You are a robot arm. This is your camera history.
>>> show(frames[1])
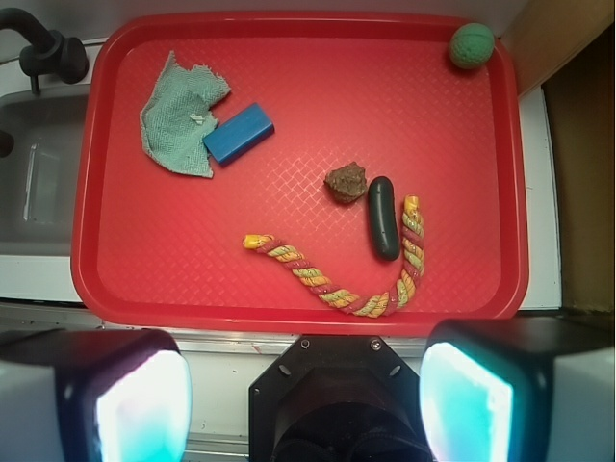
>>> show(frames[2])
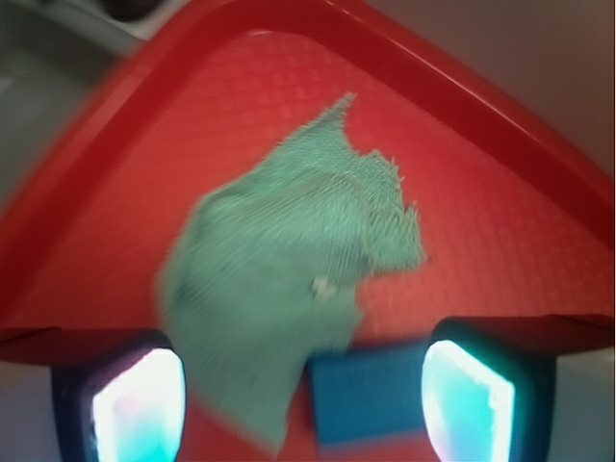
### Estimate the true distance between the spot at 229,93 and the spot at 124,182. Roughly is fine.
2in

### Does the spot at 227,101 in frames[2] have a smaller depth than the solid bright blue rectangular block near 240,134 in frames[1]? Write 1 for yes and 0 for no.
1

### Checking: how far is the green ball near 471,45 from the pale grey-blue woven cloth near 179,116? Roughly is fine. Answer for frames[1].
11in

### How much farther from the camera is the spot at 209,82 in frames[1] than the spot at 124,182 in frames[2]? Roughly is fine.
7in

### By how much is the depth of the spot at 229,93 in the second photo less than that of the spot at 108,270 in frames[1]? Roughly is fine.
6in

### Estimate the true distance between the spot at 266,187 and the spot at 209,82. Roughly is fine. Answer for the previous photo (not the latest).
5in

